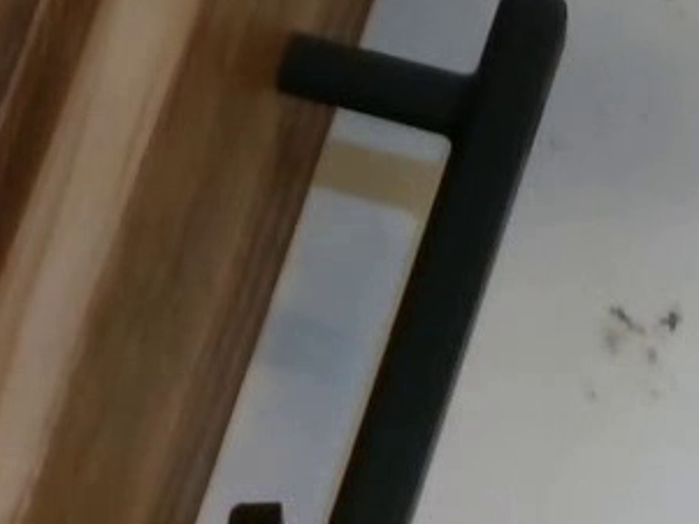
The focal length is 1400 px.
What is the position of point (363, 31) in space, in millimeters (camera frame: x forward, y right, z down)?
(367, 4, -60)

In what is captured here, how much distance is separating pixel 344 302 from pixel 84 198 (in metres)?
0.124

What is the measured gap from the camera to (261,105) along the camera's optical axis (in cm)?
29.5

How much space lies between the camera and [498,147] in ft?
0.932

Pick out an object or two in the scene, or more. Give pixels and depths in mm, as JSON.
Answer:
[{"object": "black bar handle", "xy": [437, 323], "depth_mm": 276}]

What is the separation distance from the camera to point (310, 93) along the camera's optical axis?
299 millimetres

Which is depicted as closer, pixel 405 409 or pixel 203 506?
pixel 405 409

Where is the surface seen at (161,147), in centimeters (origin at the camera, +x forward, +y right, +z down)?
(25.0, -3.4, -2.1)

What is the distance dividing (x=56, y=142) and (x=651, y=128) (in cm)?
16.8

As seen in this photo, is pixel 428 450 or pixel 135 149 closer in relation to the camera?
pixel 135 149

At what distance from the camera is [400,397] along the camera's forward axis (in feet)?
0.898

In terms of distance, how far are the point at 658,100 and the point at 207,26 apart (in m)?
0.141

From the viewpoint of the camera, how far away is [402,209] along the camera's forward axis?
14.11 inches

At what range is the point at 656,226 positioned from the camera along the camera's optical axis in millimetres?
345

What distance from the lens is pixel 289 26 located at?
0.981 ft

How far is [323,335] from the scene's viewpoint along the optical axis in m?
0.354

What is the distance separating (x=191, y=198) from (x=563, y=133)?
12.1 centimetres

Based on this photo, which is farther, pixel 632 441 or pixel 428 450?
pixel 632 441
